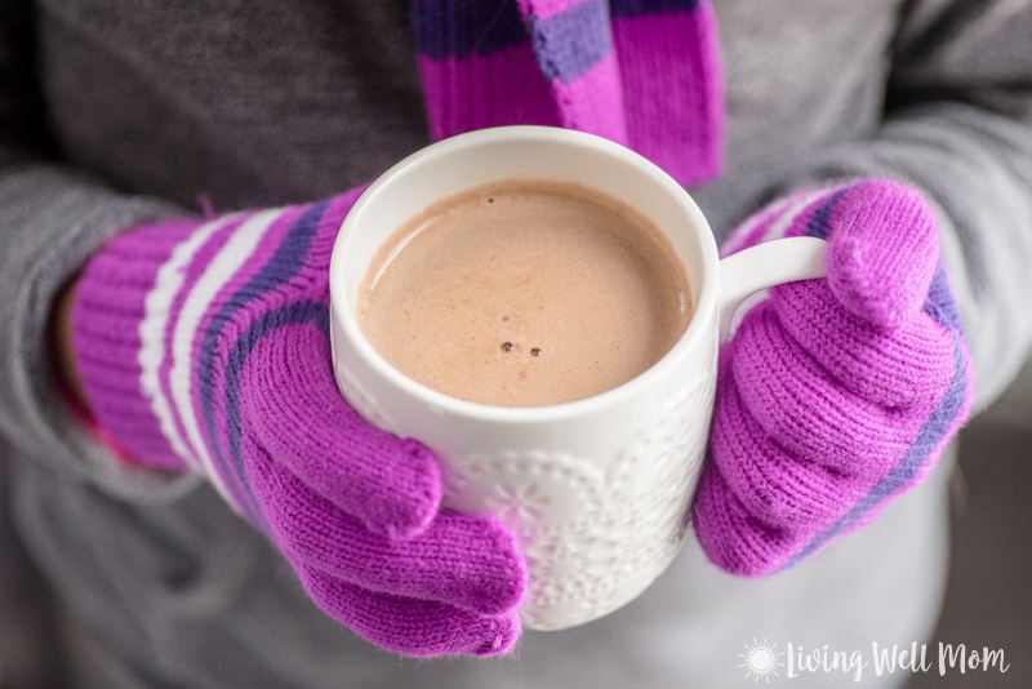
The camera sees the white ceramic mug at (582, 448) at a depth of 0.285 metres.
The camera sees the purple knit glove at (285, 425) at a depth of 0.311 metres.
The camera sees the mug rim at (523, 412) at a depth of 0.280 metres.
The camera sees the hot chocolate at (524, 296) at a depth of 0.327 metres.
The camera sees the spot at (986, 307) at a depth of 0.430 metres.
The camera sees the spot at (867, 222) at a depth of 0.315 metres.
